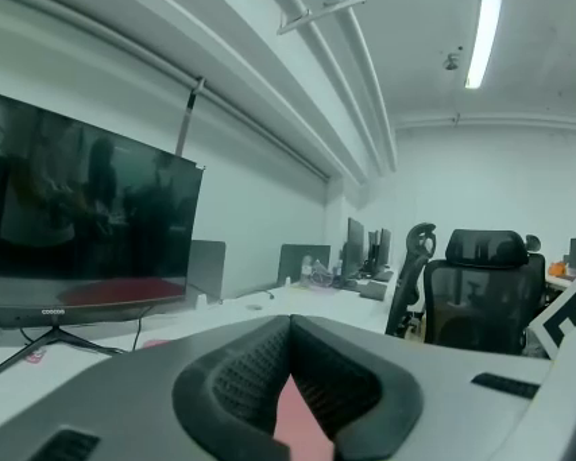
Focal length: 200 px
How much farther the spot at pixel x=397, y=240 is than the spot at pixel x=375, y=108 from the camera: 1.72m.
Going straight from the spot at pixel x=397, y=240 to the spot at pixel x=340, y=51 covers 2.82m.
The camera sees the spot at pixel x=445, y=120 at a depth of 2.62m.
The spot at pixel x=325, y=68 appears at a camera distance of 1.04m.
